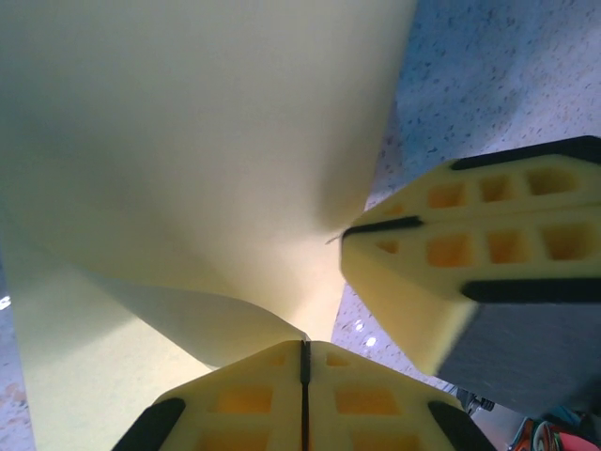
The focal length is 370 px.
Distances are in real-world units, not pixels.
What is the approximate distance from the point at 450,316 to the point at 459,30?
0.322 feet

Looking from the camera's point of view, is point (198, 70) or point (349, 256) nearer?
point (198, 70)

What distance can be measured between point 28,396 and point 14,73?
74 mm

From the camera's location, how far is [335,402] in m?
0.064

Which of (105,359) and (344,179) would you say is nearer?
(105,359)

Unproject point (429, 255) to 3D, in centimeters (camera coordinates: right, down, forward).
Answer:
(3.1, 0.7, 8.8)

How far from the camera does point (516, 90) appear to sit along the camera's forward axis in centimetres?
15.9

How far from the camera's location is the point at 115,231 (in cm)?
8.3

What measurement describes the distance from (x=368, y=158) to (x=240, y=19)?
0.060 metres

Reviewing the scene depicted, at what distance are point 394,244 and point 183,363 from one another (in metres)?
0.074

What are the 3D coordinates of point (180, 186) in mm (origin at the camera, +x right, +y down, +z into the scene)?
(-29, -9, 87)

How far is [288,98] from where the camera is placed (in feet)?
0.310

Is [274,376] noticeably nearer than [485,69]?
Yes

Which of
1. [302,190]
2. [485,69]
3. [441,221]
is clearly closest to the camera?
[441,221]

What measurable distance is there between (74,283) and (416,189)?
89 mm

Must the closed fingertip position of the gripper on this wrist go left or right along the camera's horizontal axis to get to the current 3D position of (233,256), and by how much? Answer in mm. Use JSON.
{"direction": "left", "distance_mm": 21}

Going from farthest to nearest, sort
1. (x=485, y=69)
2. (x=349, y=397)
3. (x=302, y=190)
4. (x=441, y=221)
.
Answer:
(x=485, y=69), (x=302, y=190), (x=441, y=221), (x=349, y=397)

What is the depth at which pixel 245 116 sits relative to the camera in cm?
9.0

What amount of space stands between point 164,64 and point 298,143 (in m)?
0.040

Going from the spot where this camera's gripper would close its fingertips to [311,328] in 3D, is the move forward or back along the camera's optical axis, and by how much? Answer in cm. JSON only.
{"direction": "forward", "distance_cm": 5.2}

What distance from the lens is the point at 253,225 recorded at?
10.6 centimetres

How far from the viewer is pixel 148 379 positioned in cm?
10.7

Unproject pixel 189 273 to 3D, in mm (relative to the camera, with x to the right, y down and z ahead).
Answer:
(-30, 13, 100)

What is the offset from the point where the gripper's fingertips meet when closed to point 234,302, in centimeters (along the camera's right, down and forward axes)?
(-2.2, -1.0, 2.1)

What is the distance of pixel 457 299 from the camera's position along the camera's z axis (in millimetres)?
74

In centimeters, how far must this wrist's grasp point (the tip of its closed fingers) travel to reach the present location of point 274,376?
2.4

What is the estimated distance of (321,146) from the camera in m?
0.108
